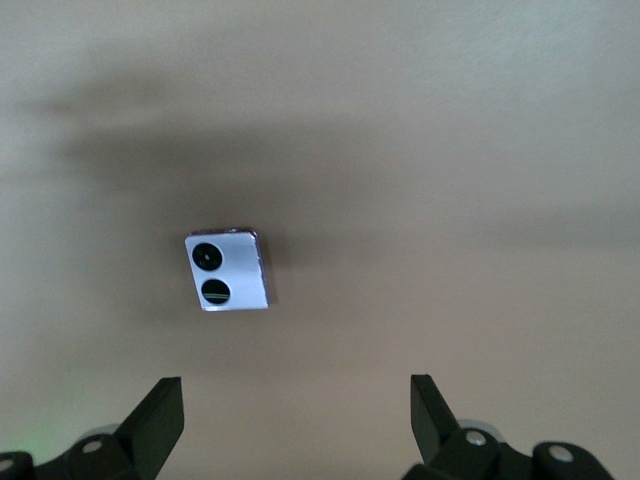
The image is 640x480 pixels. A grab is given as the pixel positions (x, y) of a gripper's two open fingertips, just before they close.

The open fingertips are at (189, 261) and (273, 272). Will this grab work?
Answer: Yes

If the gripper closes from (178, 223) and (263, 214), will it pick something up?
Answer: No

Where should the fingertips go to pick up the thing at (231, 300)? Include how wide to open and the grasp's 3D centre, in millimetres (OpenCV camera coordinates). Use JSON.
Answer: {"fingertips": [[187, 231], [271, 259]], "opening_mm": 90, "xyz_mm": [-94, 4, 391]}

